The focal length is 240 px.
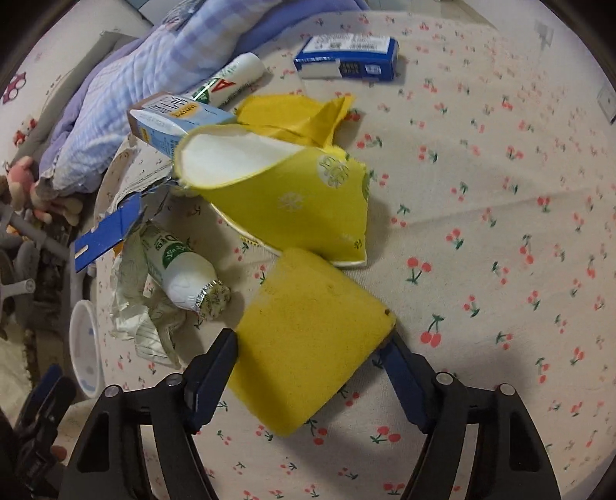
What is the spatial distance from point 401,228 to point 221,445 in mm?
205

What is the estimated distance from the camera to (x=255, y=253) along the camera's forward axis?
0.157 metres

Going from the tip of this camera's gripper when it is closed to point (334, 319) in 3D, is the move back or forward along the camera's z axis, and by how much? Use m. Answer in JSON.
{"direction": "back", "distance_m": 0.030}

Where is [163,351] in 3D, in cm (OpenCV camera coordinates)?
(-9.7, 5.4, 12.9)

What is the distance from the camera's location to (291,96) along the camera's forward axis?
15.7 cm

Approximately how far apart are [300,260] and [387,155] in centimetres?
9.9

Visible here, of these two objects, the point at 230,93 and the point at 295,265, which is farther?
the point at 230,93

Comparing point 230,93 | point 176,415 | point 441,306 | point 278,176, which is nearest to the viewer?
point 176,415

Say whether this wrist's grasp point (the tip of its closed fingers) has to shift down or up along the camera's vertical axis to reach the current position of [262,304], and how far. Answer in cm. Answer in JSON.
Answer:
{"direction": "up", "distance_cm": 2.0}

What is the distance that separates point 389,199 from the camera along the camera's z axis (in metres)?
0.136

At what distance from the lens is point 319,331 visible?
10.1 cm

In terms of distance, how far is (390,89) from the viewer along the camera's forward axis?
0.497ft

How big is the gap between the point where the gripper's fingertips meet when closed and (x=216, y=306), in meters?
0.065

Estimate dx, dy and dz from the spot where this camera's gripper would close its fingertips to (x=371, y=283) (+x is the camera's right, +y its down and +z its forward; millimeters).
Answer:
(34, -29, 2)

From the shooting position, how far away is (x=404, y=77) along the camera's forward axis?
15.0cm

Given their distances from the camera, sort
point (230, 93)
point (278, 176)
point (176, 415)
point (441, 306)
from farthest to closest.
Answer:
1. point (230, 93)
2. point (441, 306)
3. point (278, 176)
4. point (176, 415)

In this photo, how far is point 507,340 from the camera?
0.099 meters

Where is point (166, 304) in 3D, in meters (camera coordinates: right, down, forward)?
(-0.109, 0.027, 0.156)

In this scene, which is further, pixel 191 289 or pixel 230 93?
pixel 230 93

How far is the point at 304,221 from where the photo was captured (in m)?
0.109

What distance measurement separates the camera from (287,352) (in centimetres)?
10.5

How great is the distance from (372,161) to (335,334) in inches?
4.50

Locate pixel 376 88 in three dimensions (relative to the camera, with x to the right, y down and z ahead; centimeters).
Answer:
(5.8, -15.8, 15.5)

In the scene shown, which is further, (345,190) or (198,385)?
(345,190)

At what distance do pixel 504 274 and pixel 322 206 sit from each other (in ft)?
0.379

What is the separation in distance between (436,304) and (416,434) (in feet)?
0.262

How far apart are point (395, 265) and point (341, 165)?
2.53 inches
